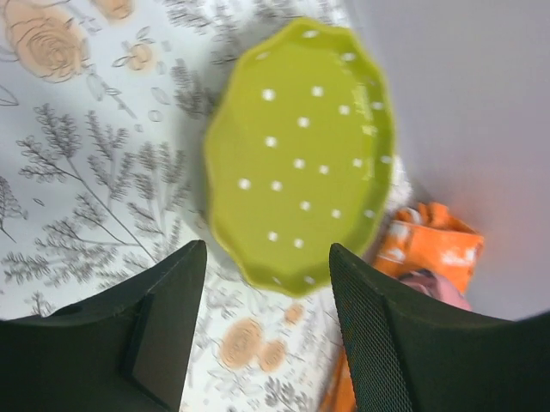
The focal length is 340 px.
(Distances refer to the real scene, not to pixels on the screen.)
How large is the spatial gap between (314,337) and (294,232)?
0.393 feet

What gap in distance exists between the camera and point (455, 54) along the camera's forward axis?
27.6 centimetres

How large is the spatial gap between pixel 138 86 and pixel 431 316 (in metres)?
0.173

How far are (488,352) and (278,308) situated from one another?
0.241 m

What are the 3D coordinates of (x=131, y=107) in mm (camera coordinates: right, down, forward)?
(-73, -54, 177)

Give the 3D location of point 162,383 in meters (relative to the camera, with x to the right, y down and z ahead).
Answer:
(-0.029, 0.049, 0.093)

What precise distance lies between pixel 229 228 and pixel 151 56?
0.109 meters

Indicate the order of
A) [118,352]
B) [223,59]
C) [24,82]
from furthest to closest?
[223,59] → [24,82] → [118,352]

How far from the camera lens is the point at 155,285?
0.093 meters

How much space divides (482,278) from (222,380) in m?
0.449

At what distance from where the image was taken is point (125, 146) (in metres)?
0.179

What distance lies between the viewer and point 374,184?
308 millimetres

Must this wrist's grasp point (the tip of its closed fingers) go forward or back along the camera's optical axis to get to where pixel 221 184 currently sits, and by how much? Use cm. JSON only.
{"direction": "forward", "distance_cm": 5.8}

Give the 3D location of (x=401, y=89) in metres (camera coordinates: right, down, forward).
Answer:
(0.132, -0.118, 0.331)

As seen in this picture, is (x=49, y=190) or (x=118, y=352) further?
(x=49, y=190)

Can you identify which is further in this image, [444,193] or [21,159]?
[444,193]

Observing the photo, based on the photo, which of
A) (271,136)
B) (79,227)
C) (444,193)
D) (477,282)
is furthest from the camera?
(477,282)

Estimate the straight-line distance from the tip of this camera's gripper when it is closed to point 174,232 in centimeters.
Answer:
8.0

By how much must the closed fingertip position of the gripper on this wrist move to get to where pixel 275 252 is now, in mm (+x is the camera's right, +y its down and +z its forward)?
(7, 14, 100)

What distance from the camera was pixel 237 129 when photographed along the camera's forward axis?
0.208 metres

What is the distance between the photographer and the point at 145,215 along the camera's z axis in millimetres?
193

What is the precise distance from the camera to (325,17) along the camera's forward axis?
253 mm

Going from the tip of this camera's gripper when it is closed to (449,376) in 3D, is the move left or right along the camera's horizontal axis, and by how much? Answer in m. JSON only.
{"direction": "right", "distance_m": 0.032}

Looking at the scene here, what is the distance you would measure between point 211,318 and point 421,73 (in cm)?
27.9

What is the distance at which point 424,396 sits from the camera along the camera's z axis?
0.207ft

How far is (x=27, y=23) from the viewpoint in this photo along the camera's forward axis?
0.145 metres
